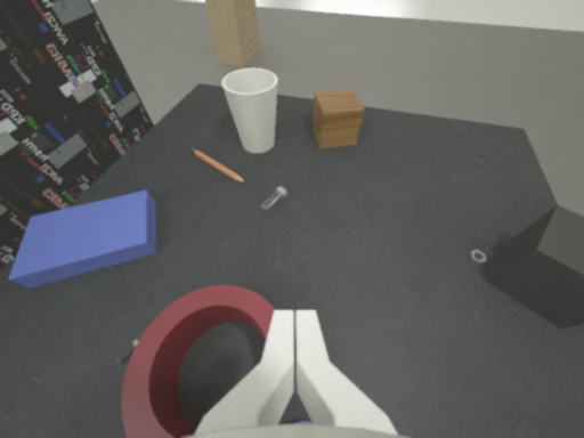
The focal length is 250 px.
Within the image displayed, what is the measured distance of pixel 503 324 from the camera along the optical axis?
0.22 m

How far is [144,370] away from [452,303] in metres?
0.25

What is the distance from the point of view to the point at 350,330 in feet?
0.71

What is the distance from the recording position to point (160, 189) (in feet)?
1.04

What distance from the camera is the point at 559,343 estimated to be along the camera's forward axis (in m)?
0.21

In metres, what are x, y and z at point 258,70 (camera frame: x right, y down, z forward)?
(-0.043, -0.191, 0.319)

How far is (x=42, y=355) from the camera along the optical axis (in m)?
0.21

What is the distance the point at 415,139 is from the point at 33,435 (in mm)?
502

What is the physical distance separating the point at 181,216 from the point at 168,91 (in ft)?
8.07

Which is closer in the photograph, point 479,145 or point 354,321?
point 354,321

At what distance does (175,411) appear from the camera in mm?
173

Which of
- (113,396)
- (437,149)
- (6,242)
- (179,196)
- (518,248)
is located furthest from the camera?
(6,242)

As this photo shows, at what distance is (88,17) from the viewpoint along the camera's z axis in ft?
1.43

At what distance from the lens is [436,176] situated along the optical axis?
328mm

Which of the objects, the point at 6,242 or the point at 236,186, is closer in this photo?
the point at 236,186

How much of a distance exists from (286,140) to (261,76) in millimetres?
91

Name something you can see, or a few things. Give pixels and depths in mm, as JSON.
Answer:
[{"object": "pencil", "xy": [217, 164], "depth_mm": 334}, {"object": "box", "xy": [86, 238], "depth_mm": 247}, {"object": "cup", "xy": [253, 106], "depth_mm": 295}, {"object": "nut", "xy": [478, 254], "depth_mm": 255}, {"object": "bolt", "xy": [129, 353], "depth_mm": 202}, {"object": "block", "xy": [546, 268], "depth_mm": 194}]

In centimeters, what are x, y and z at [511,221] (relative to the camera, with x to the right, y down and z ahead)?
(25.1, 0.3, 28.4)
